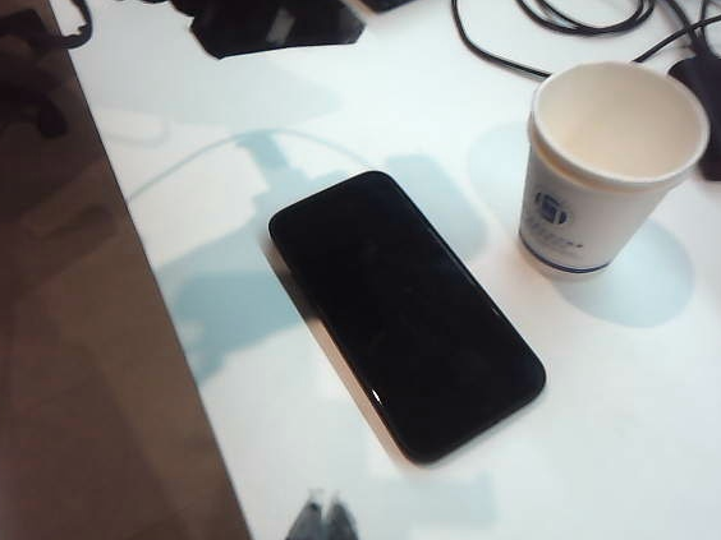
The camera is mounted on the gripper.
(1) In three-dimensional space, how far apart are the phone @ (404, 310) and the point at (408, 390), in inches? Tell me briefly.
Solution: Measured in 3D, the distance from the phone @ (404, 310) to the point at (408, 390) is 1.7in.
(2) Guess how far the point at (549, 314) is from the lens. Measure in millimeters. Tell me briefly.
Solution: The depth of the point at (549, 314) is 305mm.
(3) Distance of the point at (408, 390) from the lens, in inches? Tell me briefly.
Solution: The point at (408, 390) is at a depth of 10.9in.
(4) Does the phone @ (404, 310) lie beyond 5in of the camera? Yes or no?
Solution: yes
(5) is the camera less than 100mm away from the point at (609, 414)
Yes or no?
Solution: no
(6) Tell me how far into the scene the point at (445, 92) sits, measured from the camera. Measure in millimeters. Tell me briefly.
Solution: The estimated depth of the point at (445, 92) from the camera is 405mm.
